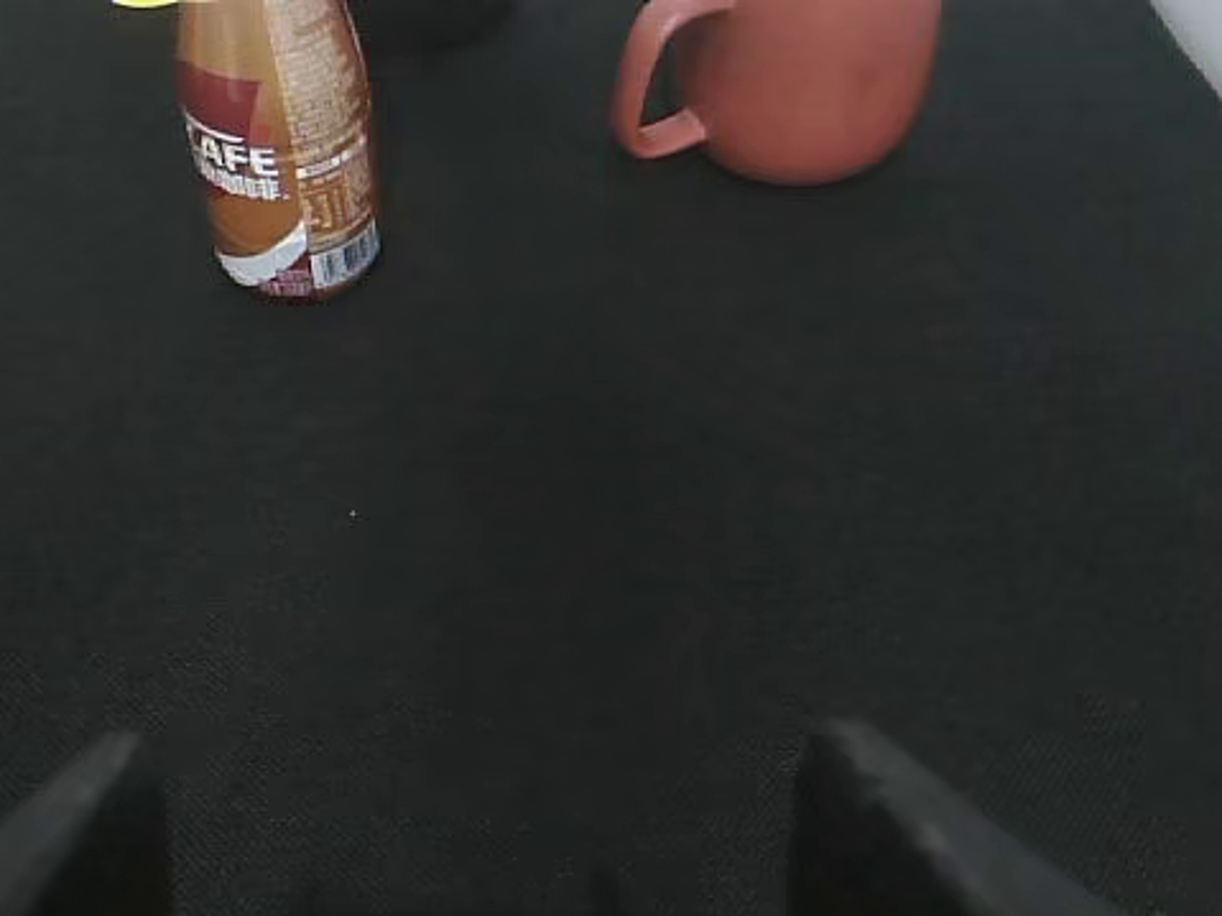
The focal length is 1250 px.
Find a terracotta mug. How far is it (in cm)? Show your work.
Location: (799, 77)
Edges: (616, 93), (924, 93)
Apparent span = 924 - 616 = 308 px
Actual span: about 9.8 cm
Distance = focal length * actual span / apparent span = 1250 * 9.8 / 308 = 39.8 cm
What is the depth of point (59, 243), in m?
0.411
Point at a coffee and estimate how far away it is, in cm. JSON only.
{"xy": [276, 154], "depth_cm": 35.7}
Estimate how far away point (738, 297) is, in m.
0.383
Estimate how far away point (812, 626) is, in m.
0.307
